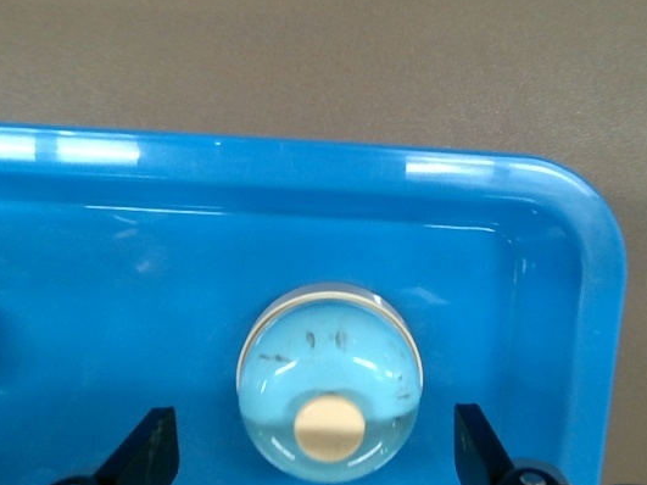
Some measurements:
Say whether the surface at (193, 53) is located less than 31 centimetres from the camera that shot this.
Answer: yes
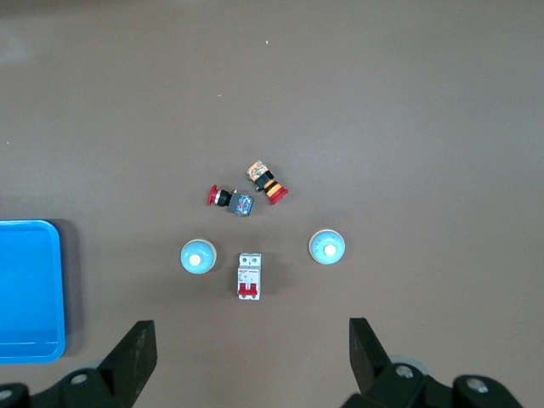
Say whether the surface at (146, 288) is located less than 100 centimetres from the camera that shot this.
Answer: yes
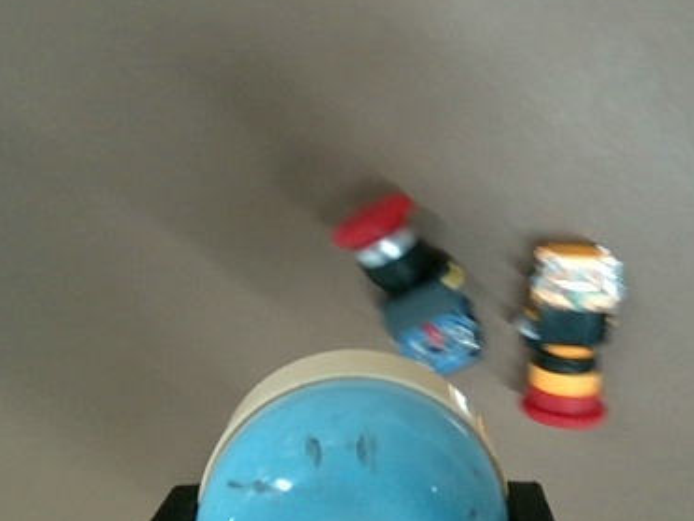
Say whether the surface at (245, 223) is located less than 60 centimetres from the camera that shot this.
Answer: yes
